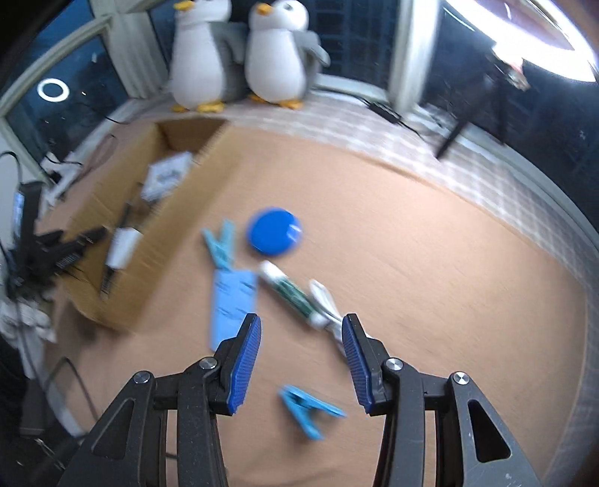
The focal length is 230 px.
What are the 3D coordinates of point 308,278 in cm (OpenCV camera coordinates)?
(0.7, 1.7, 21.1)

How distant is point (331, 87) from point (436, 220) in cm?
32.3

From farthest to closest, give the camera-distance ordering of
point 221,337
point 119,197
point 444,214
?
point 119,197
point 444,214
point 221,337

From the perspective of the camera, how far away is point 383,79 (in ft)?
1.03

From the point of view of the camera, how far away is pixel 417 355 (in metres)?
0.17

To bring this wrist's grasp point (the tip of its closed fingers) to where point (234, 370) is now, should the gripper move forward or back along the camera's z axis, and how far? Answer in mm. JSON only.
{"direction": "back", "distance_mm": 57}

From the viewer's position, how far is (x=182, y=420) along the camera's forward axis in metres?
0.05

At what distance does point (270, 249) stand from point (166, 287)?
12.2 centimetres

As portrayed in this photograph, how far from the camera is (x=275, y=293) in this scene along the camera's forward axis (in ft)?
0.68

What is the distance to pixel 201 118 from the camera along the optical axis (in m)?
0.24

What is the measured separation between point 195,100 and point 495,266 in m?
0.56

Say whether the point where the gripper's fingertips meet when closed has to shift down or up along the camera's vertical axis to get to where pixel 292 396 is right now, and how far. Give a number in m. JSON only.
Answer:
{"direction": "down", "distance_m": 0.073}

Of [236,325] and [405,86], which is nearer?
[236,325]

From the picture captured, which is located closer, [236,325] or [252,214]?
[236,325]

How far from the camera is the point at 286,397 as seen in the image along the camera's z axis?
16.1cm

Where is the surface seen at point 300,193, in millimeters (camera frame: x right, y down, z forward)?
(-1, -75, 252)

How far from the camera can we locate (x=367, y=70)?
313 millimetres

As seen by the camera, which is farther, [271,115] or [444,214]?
[271,115]

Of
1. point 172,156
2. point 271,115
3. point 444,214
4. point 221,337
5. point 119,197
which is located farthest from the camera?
point 271,115

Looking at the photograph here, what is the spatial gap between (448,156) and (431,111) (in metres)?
0.11

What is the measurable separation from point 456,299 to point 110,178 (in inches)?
18.04

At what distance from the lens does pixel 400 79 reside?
0.869 feet

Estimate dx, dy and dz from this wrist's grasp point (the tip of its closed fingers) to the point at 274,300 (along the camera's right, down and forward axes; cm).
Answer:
(-2.5, 0.0, 7.6)

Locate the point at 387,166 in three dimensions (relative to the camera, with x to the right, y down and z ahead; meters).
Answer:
(0.111, -0.119, 0.263)

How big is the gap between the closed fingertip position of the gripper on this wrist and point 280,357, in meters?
0.07

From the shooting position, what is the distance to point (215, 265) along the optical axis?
0.730 ft

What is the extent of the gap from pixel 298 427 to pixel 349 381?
0.06 meters
